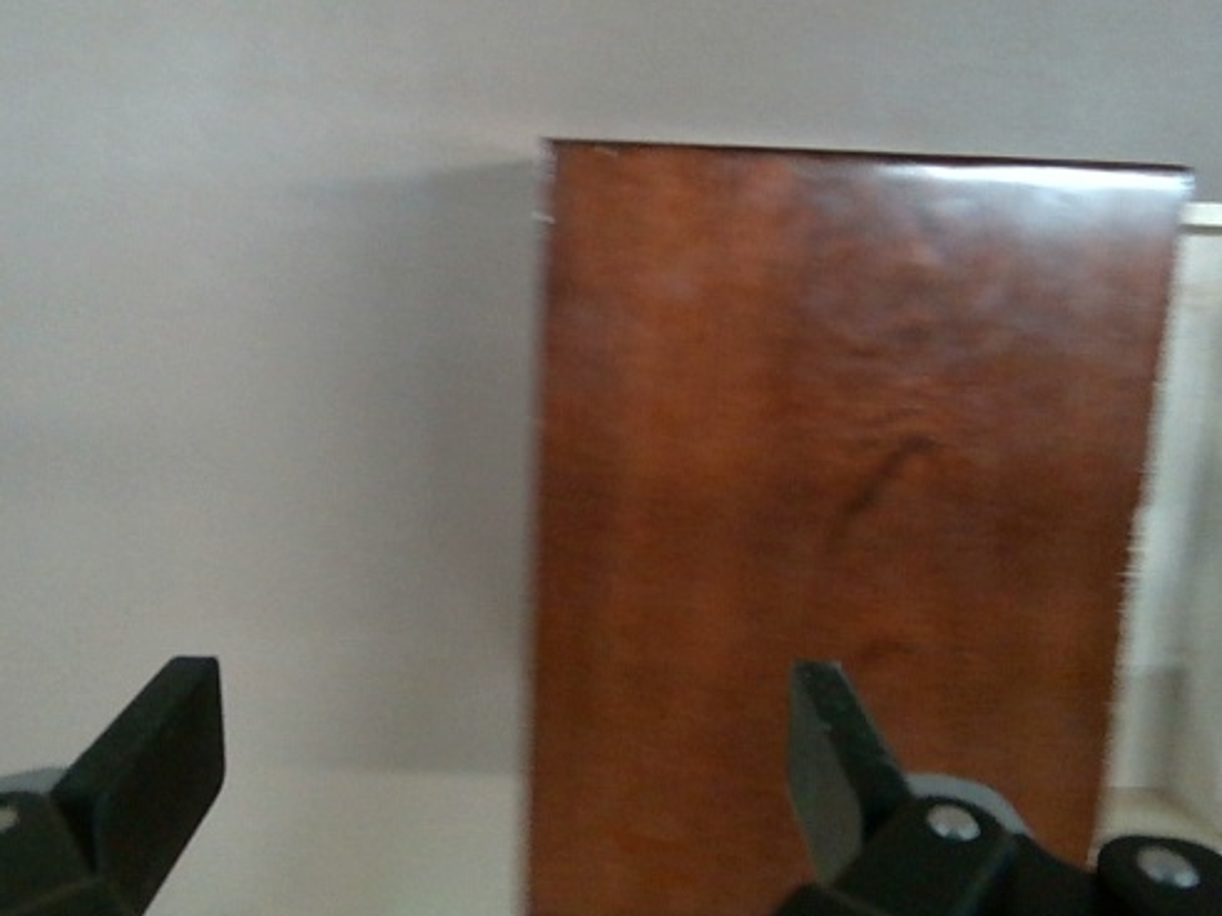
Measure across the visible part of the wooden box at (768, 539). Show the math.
Real size ≈ 25.0 cm
Edges: (534, 530), (1126, 555)
Apparent size = sqrt((1126 - 534)^2 + (555 - 530)^2) = 593 px
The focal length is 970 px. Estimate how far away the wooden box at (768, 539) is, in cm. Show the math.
Depth = focal length * real size / apparent size = 970 * 25.0 / 593 = 40.9 cm
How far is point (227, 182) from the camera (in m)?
0.585
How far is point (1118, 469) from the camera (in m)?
0.398
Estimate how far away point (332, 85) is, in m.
0.576
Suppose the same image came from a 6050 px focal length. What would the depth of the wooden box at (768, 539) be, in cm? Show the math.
Depth = focal length * real size / apparent size = 6050 * 25.0 / 593 = 255.1 cm
